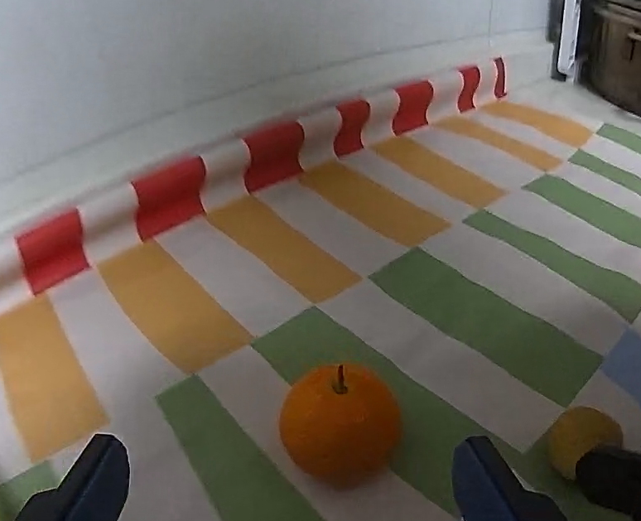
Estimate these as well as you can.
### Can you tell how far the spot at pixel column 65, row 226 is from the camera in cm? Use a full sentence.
Relative to the camera, the spot at pixel column 65, row 226 sits at a depth of 24.1 centimetres.

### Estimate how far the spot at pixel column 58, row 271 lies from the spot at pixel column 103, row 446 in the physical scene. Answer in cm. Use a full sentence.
Measured point to point, the spot at pixel column 103, row 446 and the spot at pixel column 58, row 271 are 18.9 centimetres apart.

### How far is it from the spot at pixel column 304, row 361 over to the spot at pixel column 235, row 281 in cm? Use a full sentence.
The spot at pixel column 304, row 361 and the spot at pixel column 235, row 281 sit about 6.5 centimetres from each other.

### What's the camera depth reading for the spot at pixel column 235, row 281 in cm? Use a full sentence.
In camera coordinates, the spot at pixel column 235, row 281 has a depth of 25.1 centimetres.

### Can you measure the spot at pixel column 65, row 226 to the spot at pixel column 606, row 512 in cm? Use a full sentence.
The estimated distance from the spot at pixel column 606, row 512 to the spot at pixel column 65, row 226 is 27.6 centimetres.

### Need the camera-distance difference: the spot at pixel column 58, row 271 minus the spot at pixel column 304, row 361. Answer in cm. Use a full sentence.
Seen from the camera, the spot at pixel column 58, row 271 lies further off than the spot at pixel column 304, row 361 by about 4.6 centimetres.

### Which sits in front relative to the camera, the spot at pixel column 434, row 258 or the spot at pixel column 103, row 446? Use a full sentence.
In the depth comparison of the spot at pixel column 434, row 258 and the spot at pixel column 103, row 446, the closer one is the spot at pixel column 103, row 446.

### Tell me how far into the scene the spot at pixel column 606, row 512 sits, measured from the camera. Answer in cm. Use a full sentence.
From the lens, the spot at pixel column 606, row 512 is about 14.2 centimetres away.

